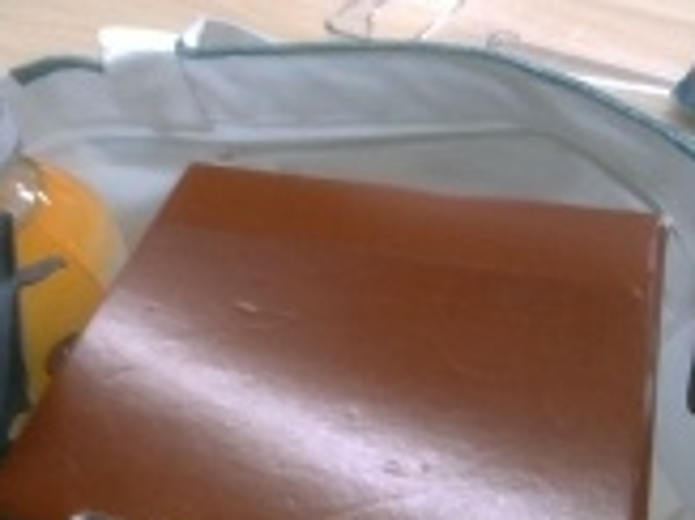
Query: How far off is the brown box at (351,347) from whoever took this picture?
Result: Maybe 3.5 inches.
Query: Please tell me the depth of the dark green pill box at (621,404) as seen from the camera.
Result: I can't answer that: there isn't a dark green pill box in the photo.
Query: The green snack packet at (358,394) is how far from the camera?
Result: I can't find the green snack packet in this picture.
